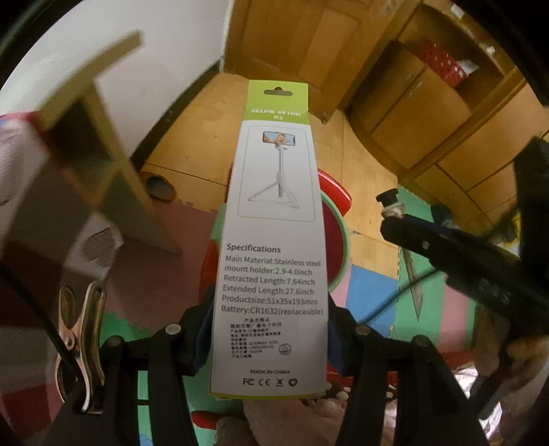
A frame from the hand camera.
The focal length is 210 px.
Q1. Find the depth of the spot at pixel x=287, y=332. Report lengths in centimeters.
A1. ~8.4 centimeters

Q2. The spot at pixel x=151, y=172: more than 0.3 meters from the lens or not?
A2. yes

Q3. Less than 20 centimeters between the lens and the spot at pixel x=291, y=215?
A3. yes

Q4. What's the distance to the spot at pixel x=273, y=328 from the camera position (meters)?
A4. ~0.085 meters

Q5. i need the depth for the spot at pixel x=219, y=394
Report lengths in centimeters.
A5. ~6.9 centimeters

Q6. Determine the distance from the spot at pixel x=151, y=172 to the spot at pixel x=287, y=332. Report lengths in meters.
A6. ~1.001 meters

